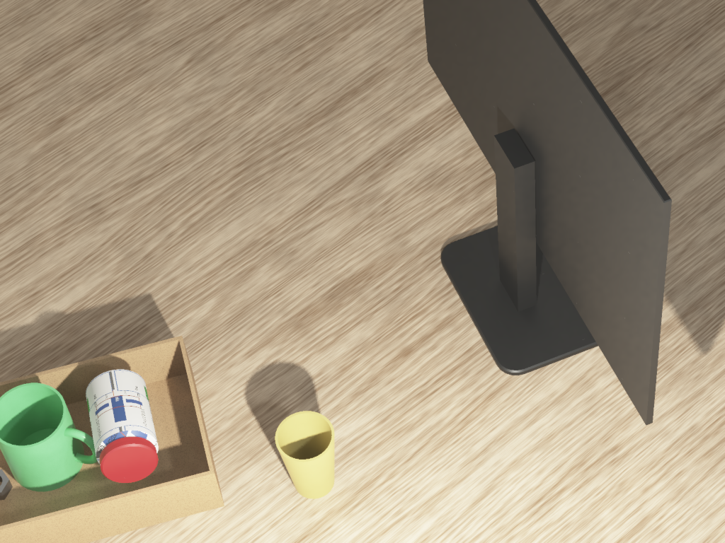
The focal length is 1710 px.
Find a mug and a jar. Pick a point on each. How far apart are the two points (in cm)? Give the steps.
Mug: at (34, 424), depth ≈ 205.6 cm
Jar: at (122, 425), depth ≈ 192.8 cm
Offset across the image ≈ 12.4 cm
Depth offset = 205.6 - 192.8 = 12.8 cm
Distance = sqrt(offset across the image^2 + depth offset^2) = sqrt(12.4^2 + 12.8^2) = 17.8 cm
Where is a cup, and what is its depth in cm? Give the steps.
Location: (307, 445)
Opposite edges: (280, 454), (334, 454)
Apparent size = 334 - 280 = 54 px
Real size ≈ 6.1 cm
Distance = focal length * real size / apparent size = 1710 * 6.1 / 54 = 193.2 cm
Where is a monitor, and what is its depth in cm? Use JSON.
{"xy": [551, 200], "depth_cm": 189.5}
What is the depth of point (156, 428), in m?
2.060
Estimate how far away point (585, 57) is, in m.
2.376
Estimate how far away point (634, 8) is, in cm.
242.6
